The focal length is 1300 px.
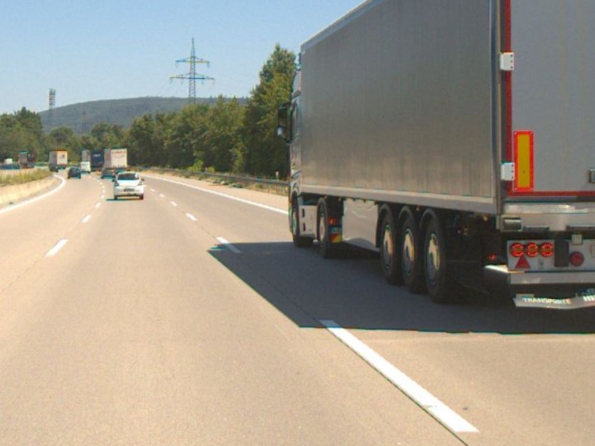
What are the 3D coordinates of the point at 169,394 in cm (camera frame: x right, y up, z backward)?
(-87, -111, -885)

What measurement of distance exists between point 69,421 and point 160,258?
48.7 ft

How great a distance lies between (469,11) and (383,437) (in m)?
7.46

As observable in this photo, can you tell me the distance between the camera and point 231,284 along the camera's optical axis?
17452mm

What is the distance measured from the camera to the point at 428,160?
52.3 ft

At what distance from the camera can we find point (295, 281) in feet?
59.2

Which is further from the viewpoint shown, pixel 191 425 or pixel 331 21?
pixel 331 21

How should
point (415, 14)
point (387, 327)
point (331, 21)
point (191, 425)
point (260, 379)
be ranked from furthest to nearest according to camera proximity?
point (331, 21) > point (415, 14) > point (387, 327) > point (260, 379) > point (191, 425)

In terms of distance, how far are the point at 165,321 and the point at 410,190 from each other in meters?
4.70

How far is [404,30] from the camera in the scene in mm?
17063

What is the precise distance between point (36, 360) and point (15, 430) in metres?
2.78

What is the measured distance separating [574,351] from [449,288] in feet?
15.4

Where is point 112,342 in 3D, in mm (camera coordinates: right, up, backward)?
(-1632, -1015, -11453)

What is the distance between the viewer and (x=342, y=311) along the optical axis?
14176mm

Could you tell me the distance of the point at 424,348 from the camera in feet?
36.8

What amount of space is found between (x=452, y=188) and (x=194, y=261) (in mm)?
8022

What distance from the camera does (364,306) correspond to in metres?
14.7

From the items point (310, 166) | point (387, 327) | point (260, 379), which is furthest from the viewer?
point (310, 166)

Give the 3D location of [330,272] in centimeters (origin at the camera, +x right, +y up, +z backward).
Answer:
(48, -69, -1935)

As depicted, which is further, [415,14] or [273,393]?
[415,14]

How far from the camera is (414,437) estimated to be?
7.57 metres

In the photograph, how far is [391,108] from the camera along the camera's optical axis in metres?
17.9

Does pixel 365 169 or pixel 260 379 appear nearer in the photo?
pixel 260 379
